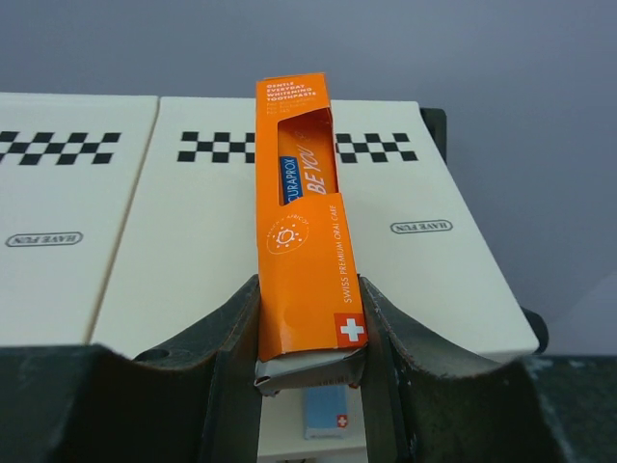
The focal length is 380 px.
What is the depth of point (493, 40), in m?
0.336
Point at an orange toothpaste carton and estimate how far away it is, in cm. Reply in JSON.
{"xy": [313, 338], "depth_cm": 10.7}
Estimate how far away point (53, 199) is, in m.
0.238
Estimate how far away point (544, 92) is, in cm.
35.3
